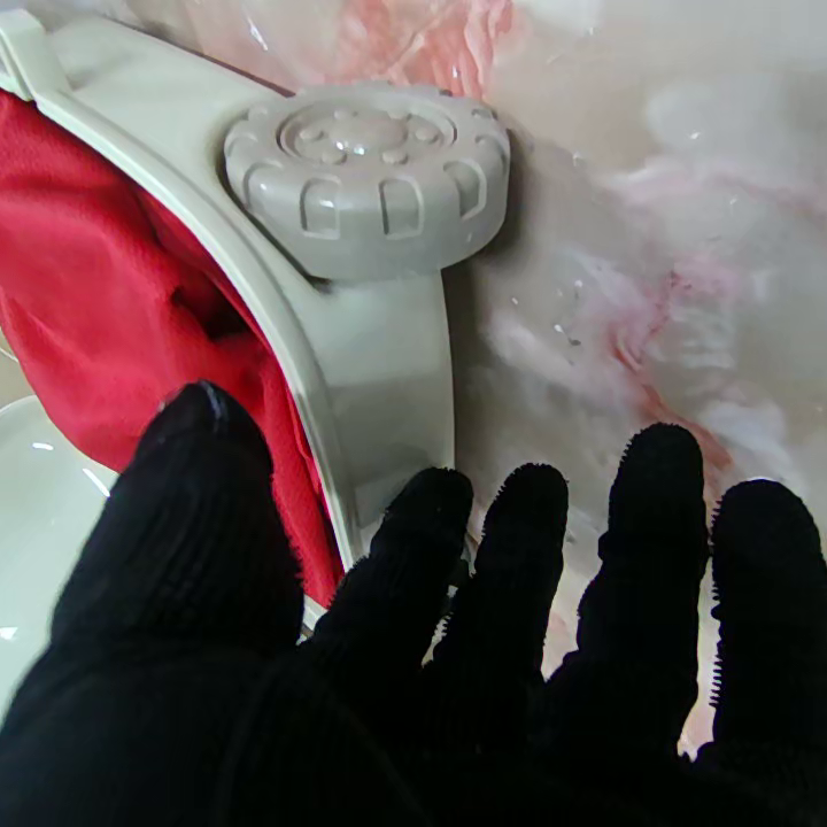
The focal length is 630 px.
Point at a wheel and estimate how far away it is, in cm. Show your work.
Pixel: (365, 176)
Edges: (225, 182), (509, 182)
Size in pixels = 509 − 225 = 284 px
Actual size ≈ 5.6 cm
Depth = focal length × actual size / size in pixels = 630 × 5.6 / 284 = 12.4 cm
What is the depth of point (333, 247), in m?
0.117
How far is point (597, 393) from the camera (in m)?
0.162
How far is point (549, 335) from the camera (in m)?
0.162
